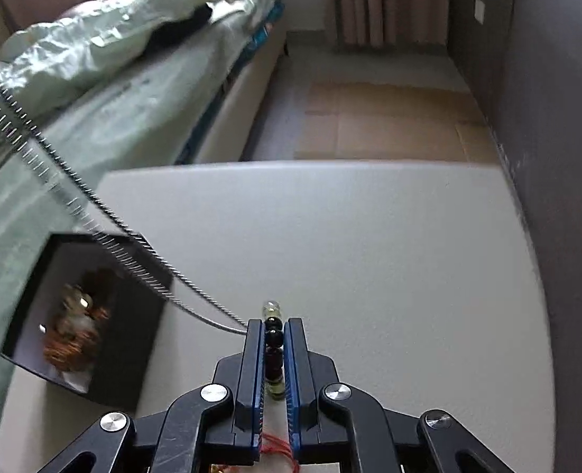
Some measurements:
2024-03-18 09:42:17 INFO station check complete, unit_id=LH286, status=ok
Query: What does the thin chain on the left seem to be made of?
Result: Silver-coloured metal
Query: which one is more distant the table at (373, 263) or the surface at (411, 33)
Result: surface at (411, 33)
Query: how far behind the surface at (408, 361), depth-wise, is the surface at (344, 66) in centimeters? Digits only.
Result: 113.7
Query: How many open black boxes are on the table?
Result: There is one open black box on the table.
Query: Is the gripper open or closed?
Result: Nearly closed
Query: Distance of the open black jewelry box at (83, 316) from the lens in centimeters? Digits only.
Result: 20.3
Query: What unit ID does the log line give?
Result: LH286
